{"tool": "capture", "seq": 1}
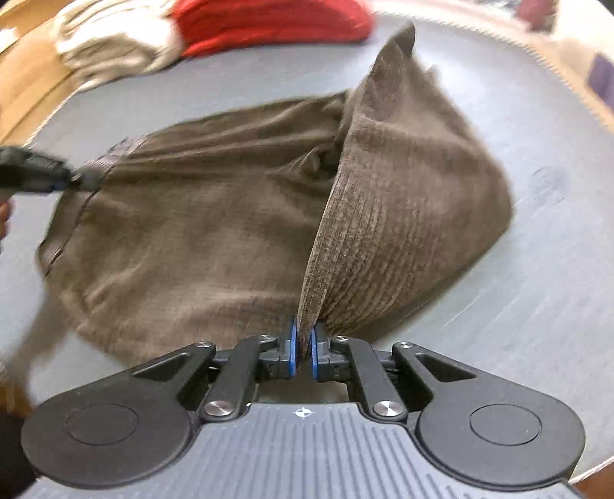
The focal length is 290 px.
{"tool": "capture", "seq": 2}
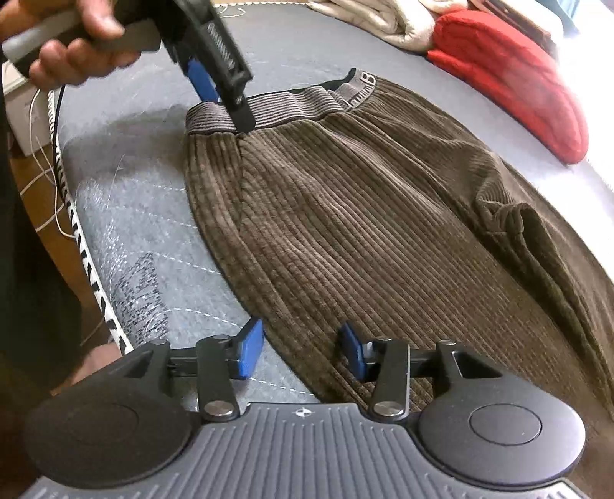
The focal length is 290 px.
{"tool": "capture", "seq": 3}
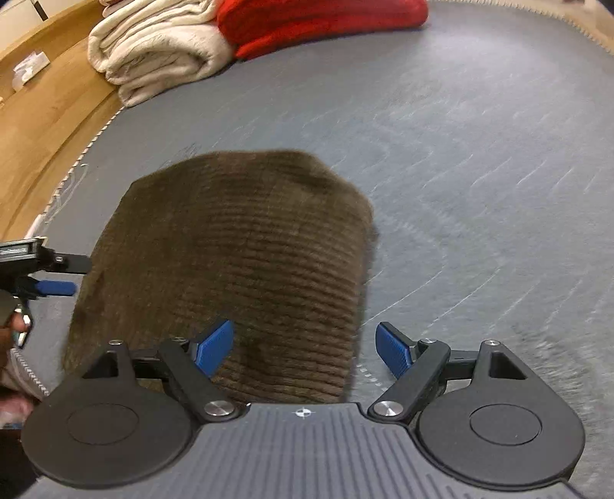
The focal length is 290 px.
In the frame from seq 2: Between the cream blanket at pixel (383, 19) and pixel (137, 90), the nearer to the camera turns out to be pixel (137, 90).
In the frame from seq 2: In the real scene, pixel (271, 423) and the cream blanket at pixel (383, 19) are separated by 1.11 meters, point to point.
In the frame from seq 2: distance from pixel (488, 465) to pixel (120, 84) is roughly 0.54 meters
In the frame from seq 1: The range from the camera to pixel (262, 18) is 0.60 meters.
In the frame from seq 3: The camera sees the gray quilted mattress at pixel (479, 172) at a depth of 0.25 meters.
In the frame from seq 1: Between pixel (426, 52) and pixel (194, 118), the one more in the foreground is pixel (194, 118).
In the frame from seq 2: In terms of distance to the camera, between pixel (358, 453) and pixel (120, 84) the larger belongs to pixel (120, 84).
